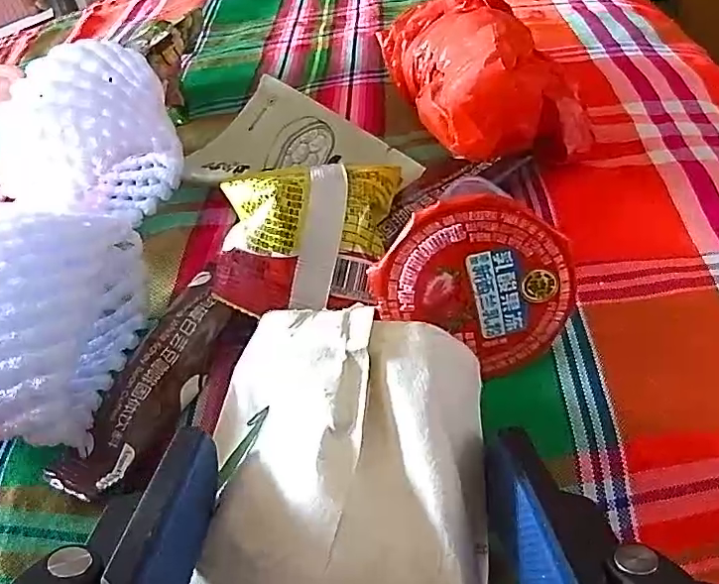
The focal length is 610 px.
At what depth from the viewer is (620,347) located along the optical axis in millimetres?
143

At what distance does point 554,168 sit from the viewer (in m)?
0.192

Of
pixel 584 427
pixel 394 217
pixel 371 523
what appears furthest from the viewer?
pixel 394 217

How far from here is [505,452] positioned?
102 mm

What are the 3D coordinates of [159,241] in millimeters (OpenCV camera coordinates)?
(-71, -18, 207)

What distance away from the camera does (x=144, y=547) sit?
0.254 feet

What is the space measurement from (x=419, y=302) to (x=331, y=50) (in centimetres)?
20.3

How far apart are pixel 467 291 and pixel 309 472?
0.192 feet

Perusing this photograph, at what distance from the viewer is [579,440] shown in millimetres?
128

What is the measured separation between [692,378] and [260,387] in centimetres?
10.2

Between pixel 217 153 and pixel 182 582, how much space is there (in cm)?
17.1

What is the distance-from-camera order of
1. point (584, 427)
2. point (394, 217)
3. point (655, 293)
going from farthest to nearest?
point (394, 217) > point (655, 293) > point (584, 427)

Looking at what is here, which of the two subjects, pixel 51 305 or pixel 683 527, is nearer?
pixel 683 527

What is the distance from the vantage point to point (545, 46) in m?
0.259

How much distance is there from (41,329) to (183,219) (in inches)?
3.34

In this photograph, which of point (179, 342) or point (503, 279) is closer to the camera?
point (503, 279)

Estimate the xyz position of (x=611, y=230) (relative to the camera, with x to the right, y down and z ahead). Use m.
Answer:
(0.075, -0.018, 0.170)

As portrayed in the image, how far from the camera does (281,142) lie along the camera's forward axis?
0.720 feet

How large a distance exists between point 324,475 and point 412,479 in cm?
1.4

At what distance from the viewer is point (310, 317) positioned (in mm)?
117

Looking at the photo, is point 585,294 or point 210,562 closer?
point 210,562

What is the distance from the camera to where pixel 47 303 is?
140 mm

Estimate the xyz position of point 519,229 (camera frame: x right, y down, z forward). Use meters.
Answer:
(0.034, -0.013, 0.129)
